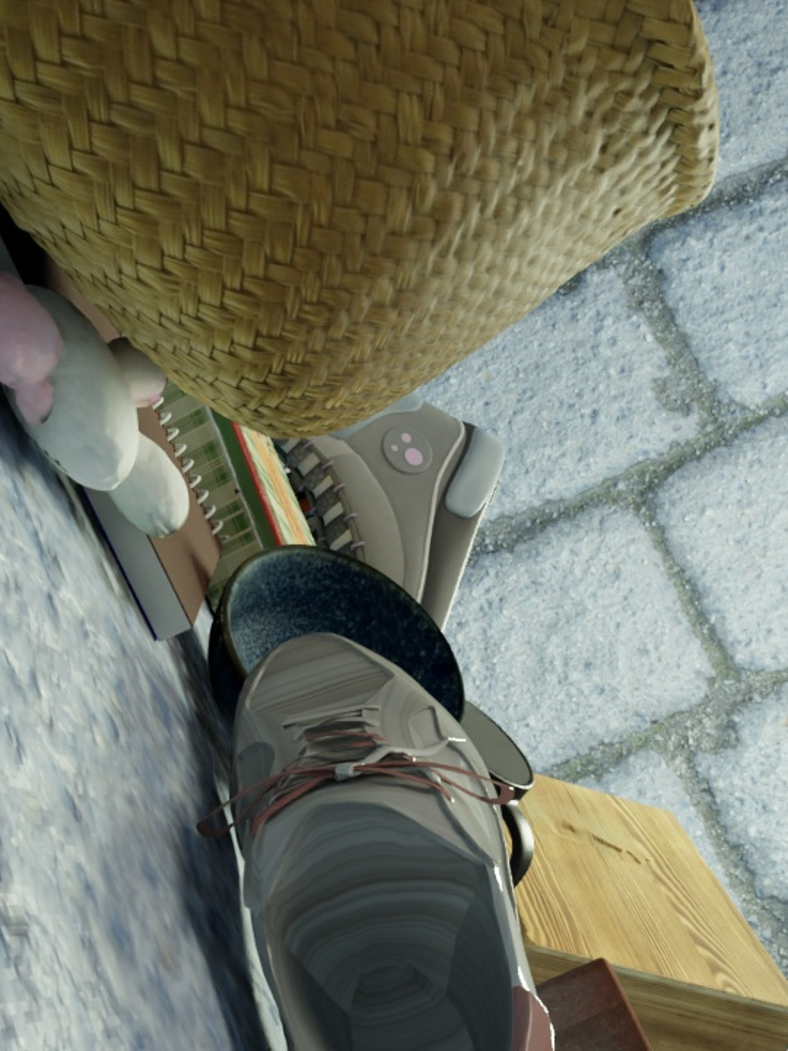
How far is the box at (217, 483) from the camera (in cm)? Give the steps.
Opposite edges: (119, 339), (215, 592)
Physical span ≈ 14.7 cm
Span in pixels = sqrt((215 - 119)^2 + (592 - 339)^2) = 271 px
Focal length ≈ 1340 px
Distance = focal length * physical span / span in pixels = 1340 * 14.7 / 271 = 72.7 cm
